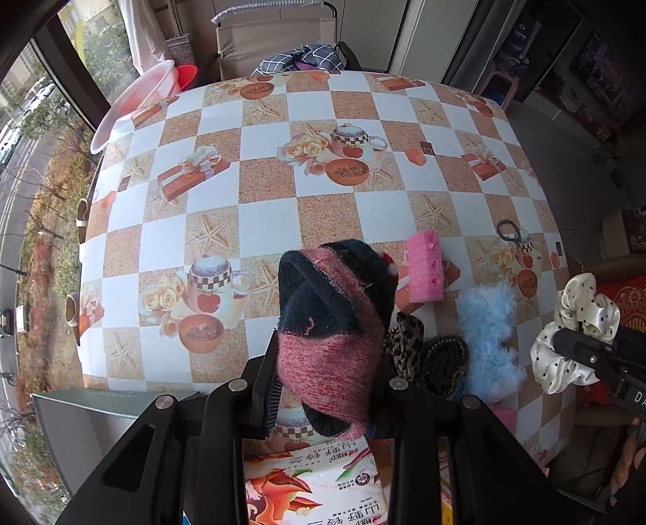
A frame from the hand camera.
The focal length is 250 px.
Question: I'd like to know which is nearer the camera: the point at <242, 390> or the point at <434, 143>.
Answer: Looks like the point at <242, 390>.

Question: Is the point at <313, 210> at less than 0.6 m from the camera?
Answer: yep

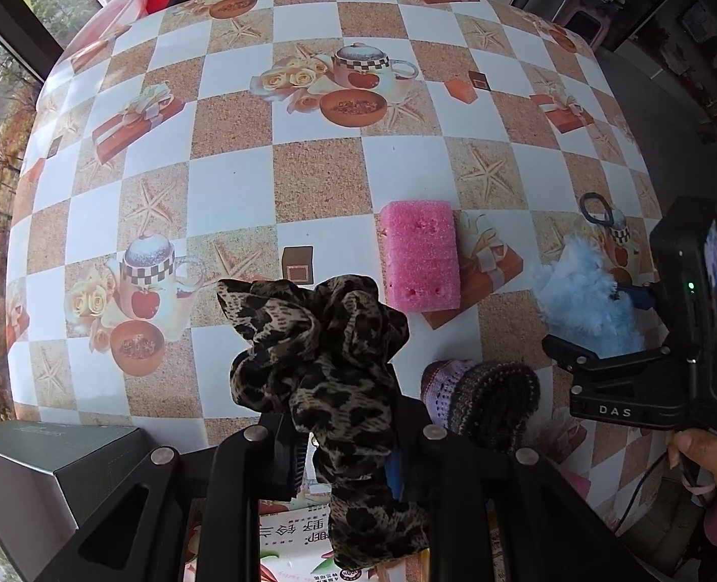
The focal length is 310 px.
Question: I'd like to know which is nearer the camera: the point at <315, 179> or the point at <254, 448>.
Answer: Looks like the point at <254, 448>.

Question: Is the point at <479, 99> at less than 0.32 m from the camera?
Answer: yep

